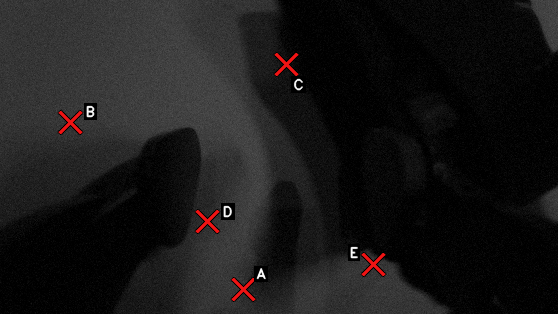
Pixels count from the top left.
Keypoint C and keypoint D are 9.5 cm apart.
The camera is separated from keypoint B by 11.9 cm.
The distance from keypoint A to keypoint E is 8.3 cm.
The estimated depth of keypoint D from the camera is 13.8 cm.
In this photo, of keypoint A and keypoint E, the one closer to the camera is keypoint A.
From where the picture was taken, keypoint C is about 15.8 cm away.
